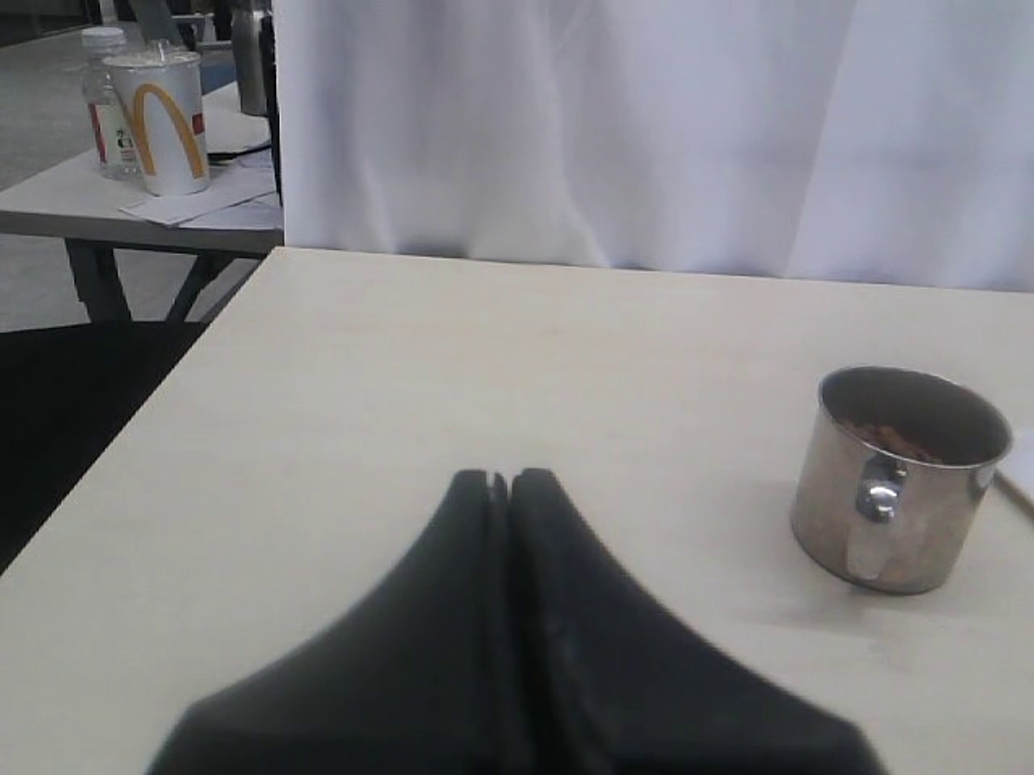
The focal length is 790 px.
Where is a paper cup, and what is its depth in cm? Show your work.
Location: (163, 118)
Edge pixels: (149, 47), (179, 195)
Span in the image = sqrt((179 - 149)^2 + (195 - 47)^2) = 151 px
True span ≈ 15.2 cm
Depth = focal length * true span / span in the image = 790 * 15.2 / 151 = 79.5 cm
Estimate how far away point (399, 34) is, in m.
0.61
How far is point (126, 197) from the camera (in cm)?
83.8
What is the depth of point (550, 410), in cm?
49.7
